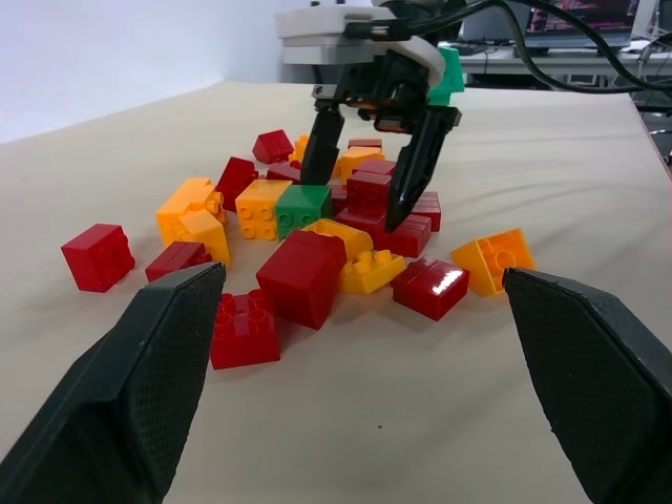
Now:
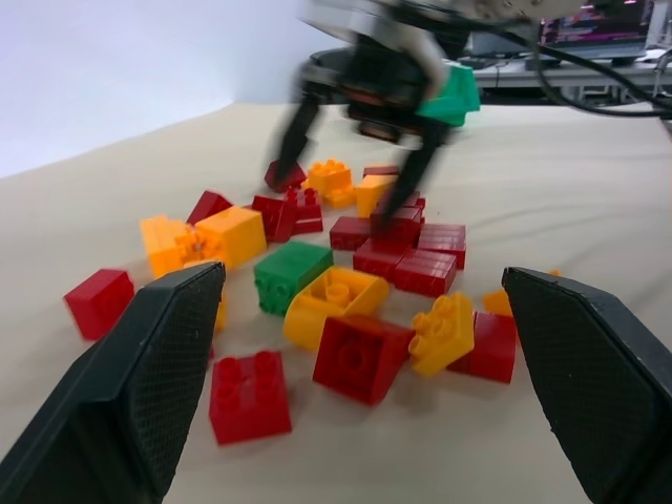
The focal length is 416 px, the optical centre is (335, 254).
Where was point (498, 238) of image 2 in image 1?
[476, 205]
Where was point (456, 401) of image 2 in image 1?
[430, 337]
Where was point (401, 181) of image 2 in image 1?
moved
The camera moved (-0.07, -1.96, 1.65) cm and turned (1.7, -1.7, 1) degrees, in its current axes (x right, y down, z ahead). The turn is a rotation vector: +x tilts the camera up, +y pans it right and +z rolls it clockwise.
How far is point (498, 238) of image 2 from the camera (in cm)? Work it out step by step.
In image 1: (476, 205)
Lens distortion: small
Corrected for the turn = (476, 205) rotated by (-1.7, 1.7, -1) degrees = (489, 214)
Parallax in y = 214 − 238 = -24 px
Pixels from centre = 214 − 254 = -40 px
Depth = (focal length × move down − pixels from centre × move ahead) / parallax = (416 × (-1.96) − (-40) × 1.65) / (-24) = (-815.36 − (-66)) / (-24) = -749.36 / (-24) = 31.2 cm
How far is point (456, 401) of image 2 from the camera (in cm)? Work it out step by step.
In image 1: (430, 337)
Lens distortion: small
Corrected for the turn = (430, 337) rotated by (-1.7, 1.7, -1) degrees = (445, 349)
Parallax in y = 349 − 401 = -52 px
Pixels from centre = 349 − 254 = 95 px
Depth = (focal length × move down − pixels from centre × move ahead) / parallax = (416 × (-1.96) − 95 × 1.65) / (-52) = (-815.36 − 156.75) / (-52) = -972.11 / (-52) = 18.7 cm
